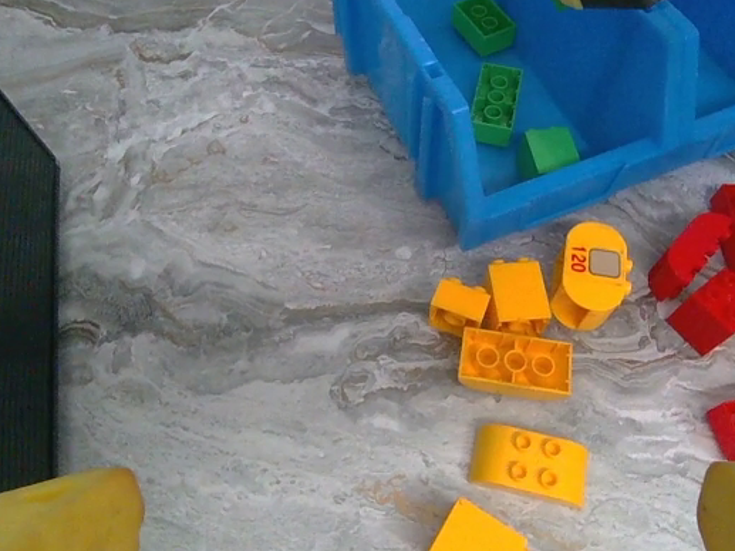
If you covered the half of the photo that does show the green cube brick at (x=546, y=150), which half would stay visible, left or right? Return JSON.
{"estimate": "left"}
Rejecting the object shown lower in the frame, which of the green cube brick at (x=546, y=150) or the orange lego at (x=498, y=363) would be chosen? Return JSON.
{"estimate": "the green cube brick"}
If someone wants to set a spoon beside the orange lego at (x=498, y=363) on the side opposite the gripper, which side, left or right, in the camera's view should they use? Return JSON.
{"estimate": "right"}
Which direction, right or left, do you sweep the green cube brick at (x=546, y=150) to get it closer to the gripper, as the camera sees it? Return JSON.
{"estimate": "left"}
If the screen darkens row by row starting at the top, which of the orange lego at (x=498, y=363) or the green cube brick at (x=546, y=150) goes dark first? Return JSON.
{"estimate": "the green cube brick"}
